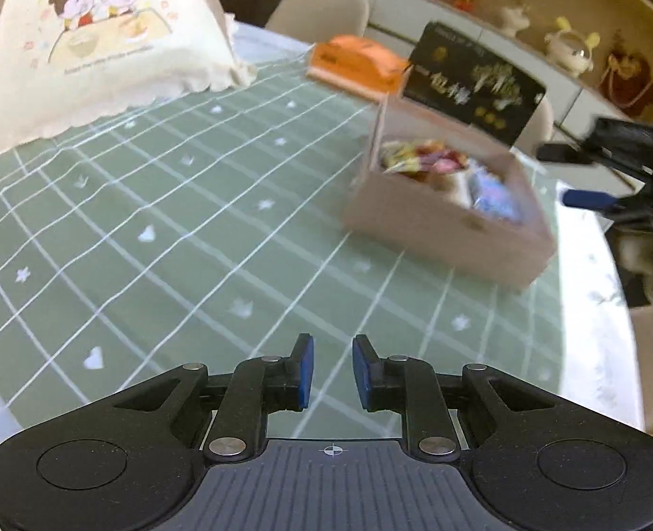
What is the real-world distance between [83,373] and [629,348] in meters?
0.56

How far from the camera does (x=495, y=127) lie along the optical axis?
0.52 metres

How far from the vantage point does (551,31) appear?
99.1 centimetres

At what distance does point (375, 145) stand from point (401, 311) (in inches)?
5.84

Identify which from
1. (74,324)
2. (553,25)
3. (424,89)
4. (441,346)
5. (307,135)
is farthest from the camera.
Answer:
(553,25)

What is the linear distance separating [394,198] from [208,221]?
6.11 inches

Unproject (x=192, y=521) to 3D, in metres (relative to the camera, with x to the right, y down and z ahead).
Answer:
(-0.020, 0.039, 0.041)

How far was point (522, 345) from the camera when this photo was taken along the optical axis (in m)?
0.29

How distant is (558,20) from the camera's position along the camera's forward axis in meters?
0.93

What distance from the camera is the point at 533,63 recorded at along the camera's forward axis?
0.96 metres

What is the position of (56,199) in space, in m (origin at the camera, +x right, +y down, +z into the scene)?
(-0.241, -0.057, 0.247)

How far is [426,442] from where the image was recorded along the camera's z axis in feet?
0.20

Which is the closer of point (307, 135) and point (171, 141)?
point (171, 141)

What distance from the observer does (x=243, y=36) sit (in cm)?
64.3

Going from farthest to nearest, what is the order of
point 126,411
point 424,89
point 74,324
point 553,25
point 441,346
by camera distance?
1. point 553,25
2. point 424,89
3. point 441,346
4. point 74,324
5. point 126,411

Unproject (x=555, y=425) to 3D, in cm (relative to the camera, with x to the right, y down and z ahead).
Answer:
(4.9, 3.5, 5.9)

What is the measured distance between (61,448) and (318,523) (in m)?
0.05

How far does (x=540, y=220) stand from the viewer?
0.33 metres

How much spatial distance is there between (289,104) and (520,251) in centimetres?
35.0

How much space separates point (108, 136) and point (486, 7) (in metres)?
1.50

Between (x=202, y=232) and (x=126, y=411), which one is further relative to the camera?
(x=202, y=232)

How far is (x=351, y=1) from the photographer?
41.91 inches

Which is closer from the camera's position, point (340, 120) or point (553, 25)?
point (340, 120)
